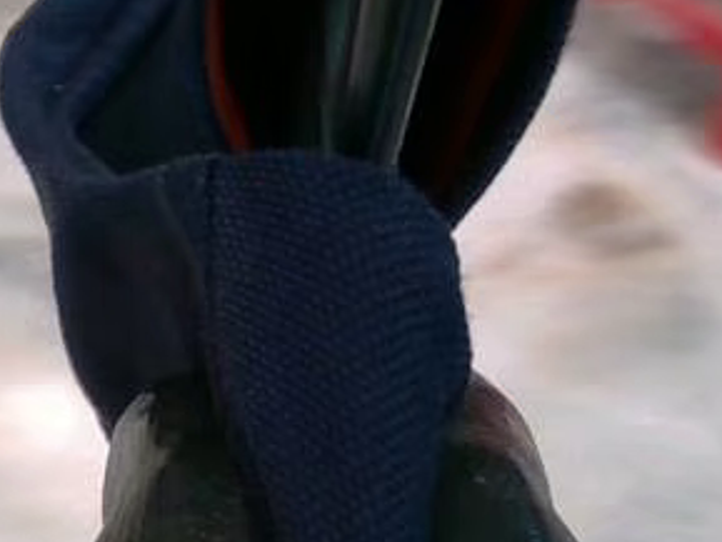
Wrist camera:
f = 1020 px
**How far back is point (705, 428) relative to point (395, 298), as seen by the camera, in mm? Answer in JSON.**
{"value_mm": 828}

